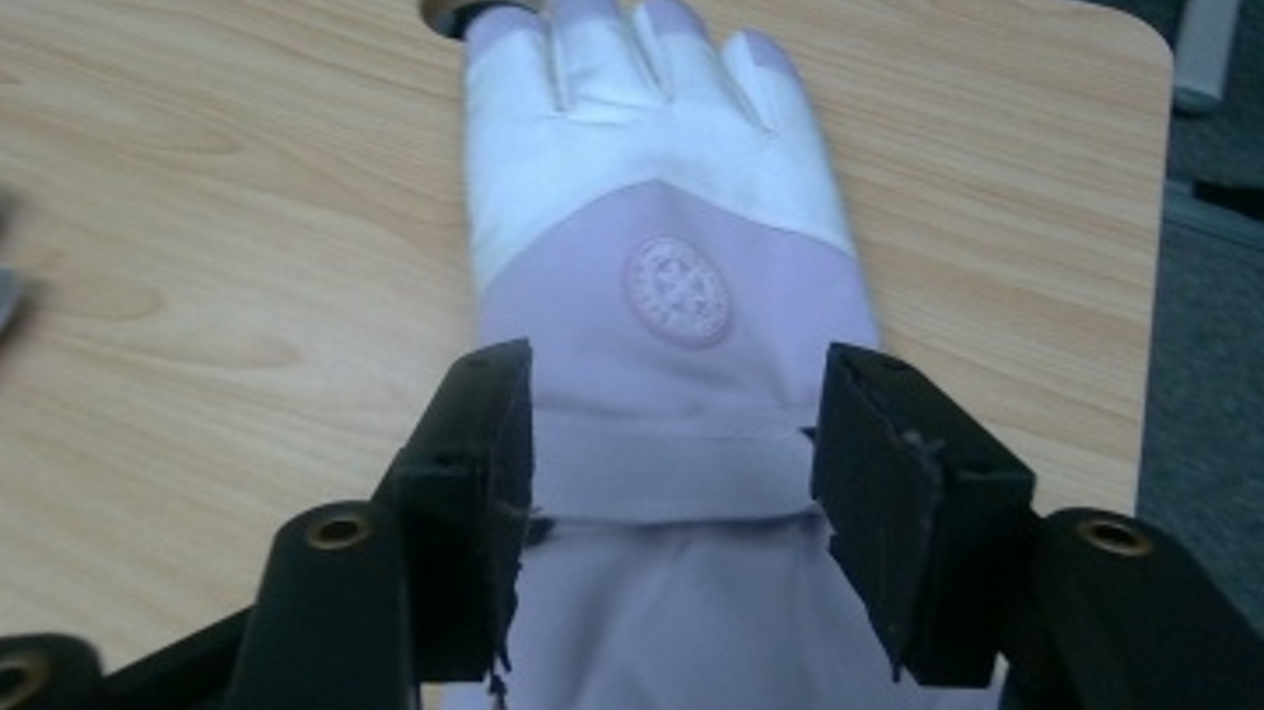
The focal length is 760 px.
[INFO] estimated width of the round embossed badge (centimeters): 3.0
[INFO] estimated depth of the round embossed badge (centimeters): 18.5
